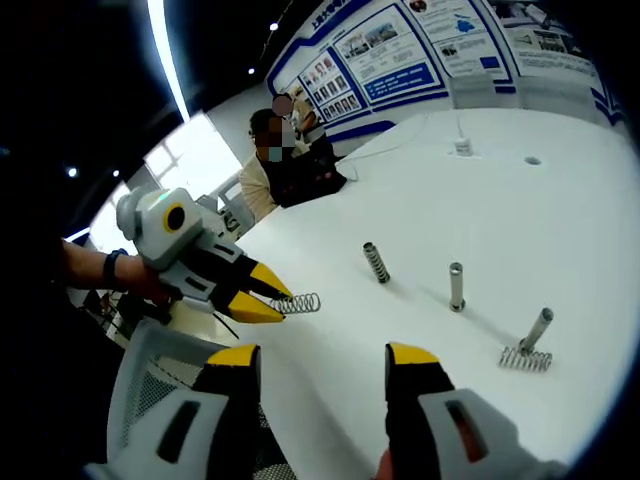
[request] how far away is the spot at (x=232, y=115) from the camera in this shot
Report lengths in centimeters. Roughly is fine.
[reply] 354
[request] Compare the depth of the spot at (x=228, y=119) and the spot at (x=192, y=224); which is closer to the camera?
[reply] spot at (x=192, y=224)
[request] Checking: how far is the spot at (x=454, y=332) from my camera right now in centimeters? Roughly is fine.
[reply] 16
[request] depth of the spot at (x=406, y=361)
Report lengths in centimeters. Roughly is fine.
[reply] 8
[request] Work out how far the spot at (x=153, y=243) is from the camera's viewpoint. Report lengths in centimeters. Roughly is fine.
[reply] 14
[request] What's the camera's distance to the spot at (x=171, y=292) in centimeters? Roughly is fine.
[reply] 17
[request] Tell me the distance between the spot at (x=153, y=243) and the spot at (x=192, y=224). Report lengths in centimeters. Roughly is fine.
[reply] 5
